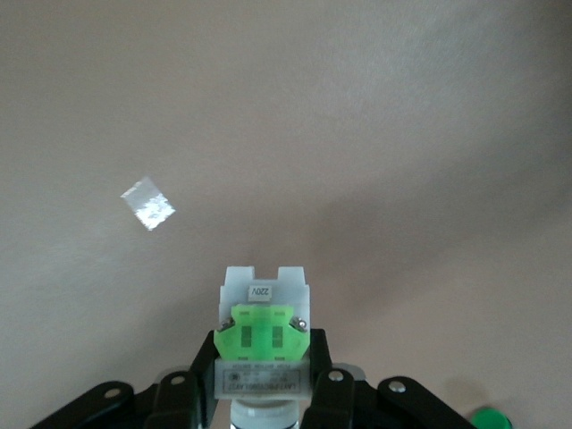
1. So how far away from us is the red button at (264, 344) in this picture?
It's roughly 14.1 centimeters from the lens.
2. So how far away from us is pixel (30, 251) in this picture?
It's roughly 24.1 centimeters from the lens.
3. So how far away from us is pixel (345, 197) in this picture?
It's roughly 22.3 centimeters from the lens.
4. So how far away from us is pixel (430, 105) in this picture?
It's roughly 21.0 centimeters from the lens.
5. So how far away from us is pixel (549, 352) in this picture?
It's roughly 23.7 centimeters from the lens.
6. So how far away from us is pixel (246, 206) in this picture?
It's roughly 22.7 centimeters from the lens.
